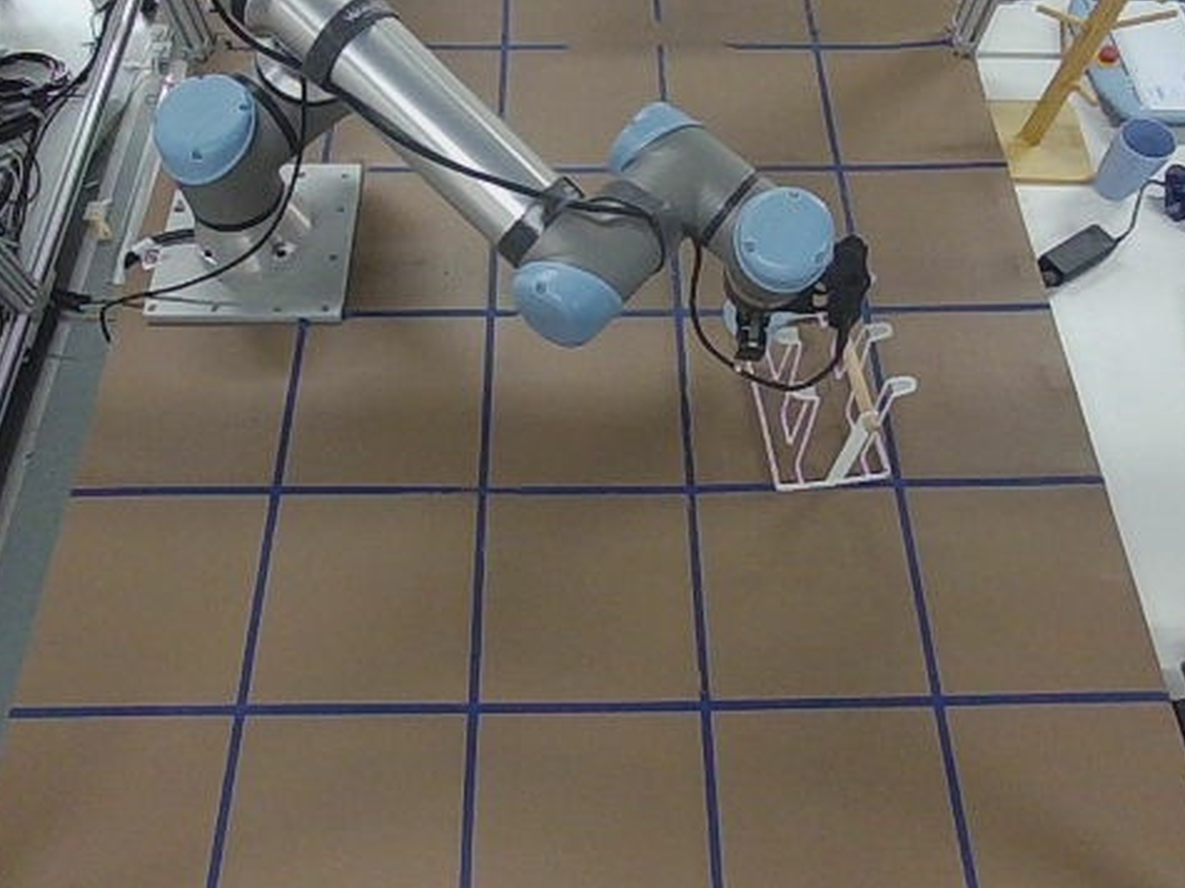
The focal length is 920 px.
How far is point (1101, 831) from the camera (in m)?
0.885
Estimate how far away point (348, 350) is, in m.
1.156
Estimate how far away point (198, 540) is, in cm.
103.5
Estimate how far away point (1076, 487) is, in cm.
105.7
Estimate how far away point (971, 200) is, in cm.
126.5
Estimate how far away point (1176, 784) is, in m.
0.902
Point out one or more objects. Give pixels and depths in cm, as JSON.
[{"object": "black power adapter", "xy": [1088, 245], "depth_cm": 129.7}, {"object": "wooden mug tree stand", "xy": [1051, 133], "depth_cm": 139.5}, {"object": "blue cup on desk", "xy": [1138, 148], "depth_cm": 130.0}]
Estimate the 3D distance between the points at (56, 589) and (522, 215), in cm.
72.3
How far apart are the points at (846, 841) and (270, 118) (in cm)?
97.6
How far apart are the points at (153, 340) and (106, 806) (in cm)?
53.6
